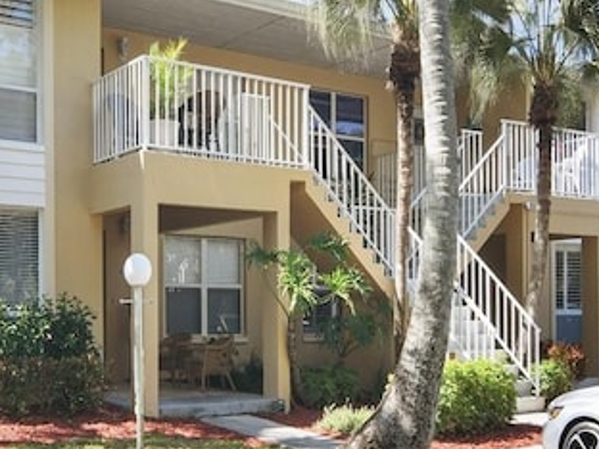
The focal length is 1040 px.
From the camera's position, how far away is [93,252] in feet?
45.8

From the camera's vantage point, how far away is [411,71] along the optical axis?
1342 cm

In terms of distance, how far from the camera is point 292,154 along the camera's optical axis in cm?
1412

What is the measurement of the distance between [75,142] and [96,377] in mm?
3354

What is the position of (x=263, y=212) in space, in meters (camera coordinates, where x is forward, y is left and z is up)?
(13.56, 0.46, 0.17)

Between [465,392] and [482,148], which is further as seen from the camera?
[482,148]

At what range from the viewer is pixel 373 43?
15.0 m

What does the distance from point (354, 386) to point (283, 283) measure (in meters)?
2.33

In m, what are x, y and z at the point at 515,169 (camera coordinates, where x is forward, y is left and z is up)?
(17.47, -3.64, 0.93)

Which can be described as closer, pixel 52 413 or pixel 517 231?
pixel 52 413

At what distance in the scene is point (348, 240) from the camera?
14225mm

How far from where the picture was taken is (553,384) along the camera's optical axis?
1472 cm

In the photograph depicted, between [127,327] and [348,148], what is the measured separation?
5.72 m

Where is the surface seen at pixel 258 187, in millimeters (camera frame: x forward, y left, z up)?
(13427, 535, 488)

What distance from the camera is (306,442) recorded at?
37.0 feet

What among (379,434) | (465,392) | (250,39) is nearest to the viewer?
(379,434)

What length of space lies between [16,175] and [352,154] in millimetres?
7541

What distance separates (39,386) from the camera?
1177 centimetres

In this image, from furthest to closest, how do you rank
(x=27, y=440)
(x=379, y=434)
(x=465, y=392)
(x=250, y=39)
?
(x=250, y=39)
(x=465, y=392)
(x=27, y=440)
(x=379, y=434)

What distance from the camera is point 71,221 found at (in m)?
13.8

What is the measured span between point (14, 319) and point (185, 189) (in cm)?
254

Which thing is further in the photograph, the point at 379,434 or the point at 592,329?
the point at 592,329

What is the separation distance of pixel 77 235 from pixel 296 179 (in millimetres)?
3004
